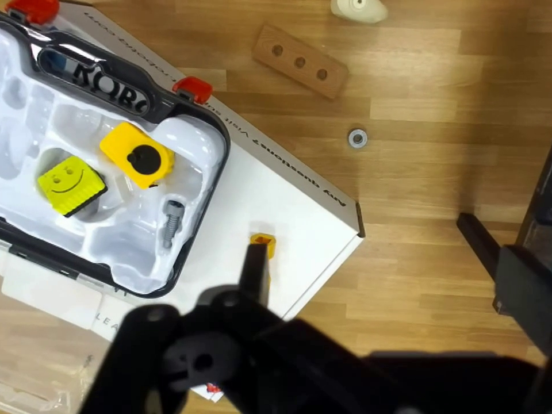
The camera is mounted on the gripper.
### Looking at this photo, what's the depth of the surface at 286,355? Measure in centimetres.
8.7

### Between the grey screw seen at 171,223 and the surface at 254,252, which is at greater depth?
grey screw seen at 171,223

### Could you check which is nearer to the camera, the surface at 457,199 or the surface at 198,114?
surface at 198,114

